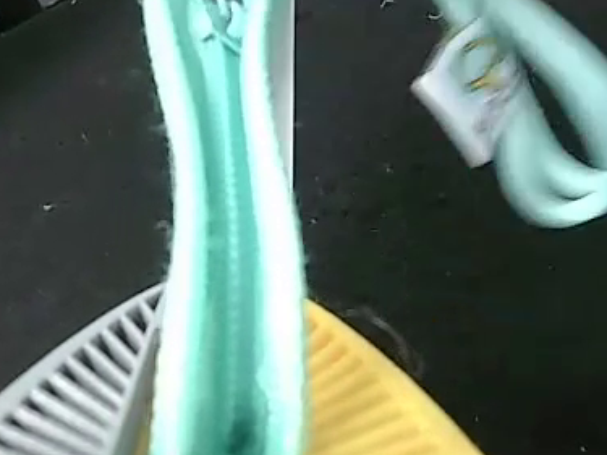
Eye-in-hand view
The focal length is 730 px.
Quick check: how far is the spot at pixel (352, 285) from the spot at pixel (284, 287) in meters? 0.21 meters.
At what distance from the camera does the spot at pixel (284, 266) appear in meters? 0.11 meters.
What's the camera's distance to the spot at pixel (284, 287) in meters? 0.11 meters.
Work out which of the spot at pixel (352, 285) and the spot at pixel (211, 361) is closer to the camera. The spot at pixel (211, 361).
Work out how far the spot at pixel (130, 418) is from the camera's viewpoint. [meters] 0.10 meters.
